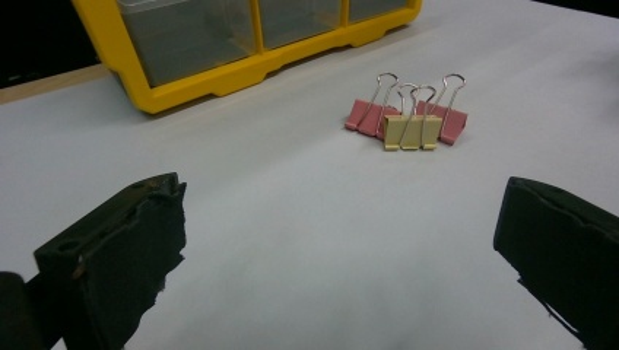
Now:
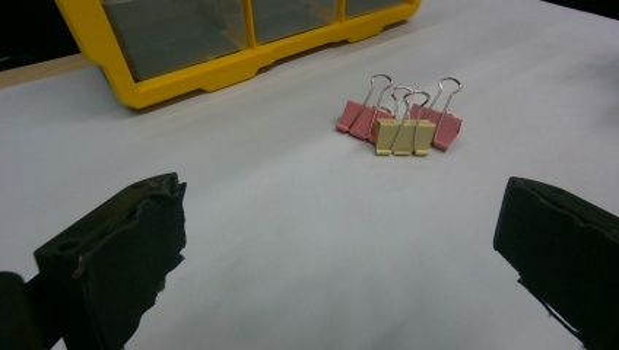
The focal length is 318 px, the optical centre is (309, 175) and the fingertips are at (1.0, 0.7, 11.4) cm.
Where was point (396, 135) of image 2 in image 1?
[404, 130]
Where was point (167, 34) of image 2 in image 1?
[179, 41]
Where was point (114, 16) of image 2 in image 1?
[131, 26]
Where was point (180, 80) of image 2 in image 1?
[192, 85]
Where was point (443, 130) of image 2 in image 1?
[449, 125]
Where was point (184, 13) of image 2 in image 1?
[194, 24]
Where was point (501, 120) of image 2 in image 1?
[505, 114]
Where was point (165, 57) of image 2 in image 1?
[178, 64]
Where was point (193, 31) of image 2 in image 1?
[204, 38]
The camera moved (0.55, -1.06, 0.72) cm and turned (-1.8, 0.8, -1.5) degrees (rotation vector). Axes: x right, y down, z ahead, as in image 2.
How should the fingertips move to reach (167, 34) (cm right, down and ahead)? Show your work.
In image 1: (179, 41)
Lens distortion: small
Corrected for the turn = (179, 41) rotated by (1.8, -0.8, 1.5) degrees = (176, 25)
Disparity in x = 176 - 167 = 9 px, too small to triangulate
Estimated depth ≈ 26.9 cm
Right of the camera ≈ -12.2 cm
Down from the camera ≈ -12.1 cm
From the fingertips = (right, down, depth) - fingertips = (-12.2, -12.1, 26.9) - (1.0, 0.7, 11.4) = (-13.2, -12.8, 15.5) cm
Between the fingers? no
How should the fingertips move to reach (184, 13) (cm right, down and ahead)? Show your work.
In image 1: (194, 24)
Lens distortion: small
Corrected for the turn = (194, 24) rotated by (1.8, -0.8, 1.5) degrees = (191, 8)
Disparity in x = 191 - 184 = 7 px, too small to triangulate
Estimated depth ≈ 26.8 cm
Right of the camera ≈ -10.6 cm
Down from the camera ≈ -13.8 cm
From the fingertips = (right, down, depth) - fingertips = (-10.6, -13.8, 26.8) - (1.0, 0.7, 11.4) = (-11.6, -14.5, 15.4) cm
Between the fingers? no
